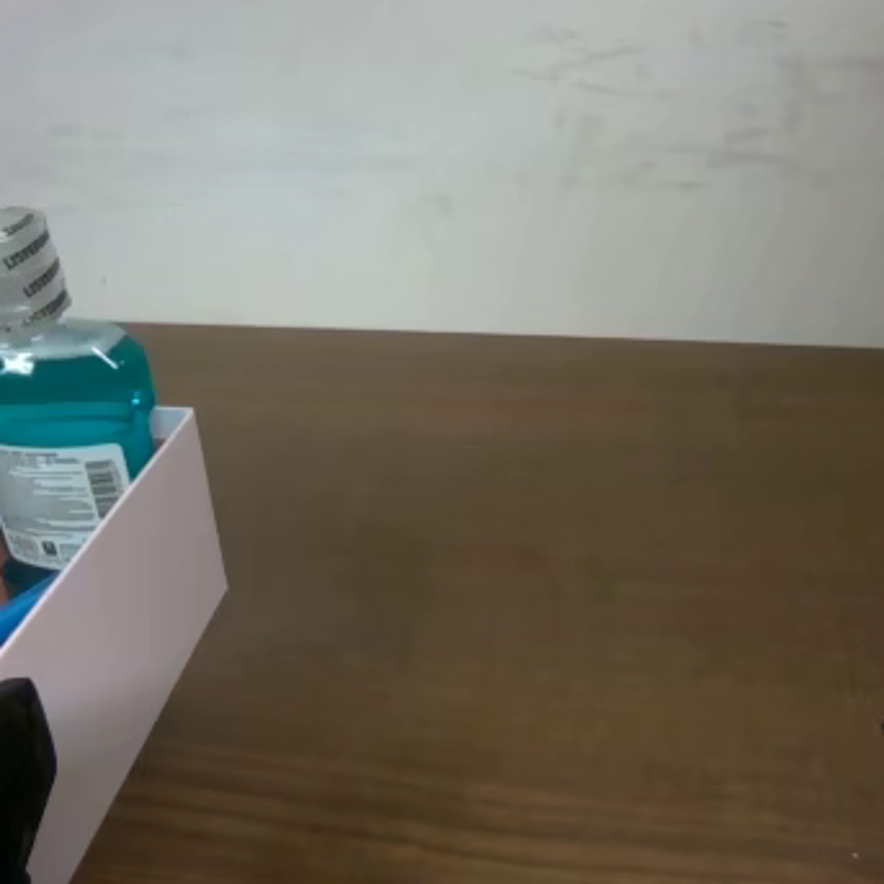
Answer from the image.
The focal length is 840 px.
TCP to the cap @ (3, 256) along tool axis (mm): 191
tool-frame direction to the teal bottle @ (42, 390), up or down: down
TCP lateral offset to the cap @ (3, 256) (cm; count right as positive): -14
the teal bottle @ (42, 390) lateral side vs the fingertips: left
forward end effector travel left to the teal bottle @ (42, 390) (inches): 7
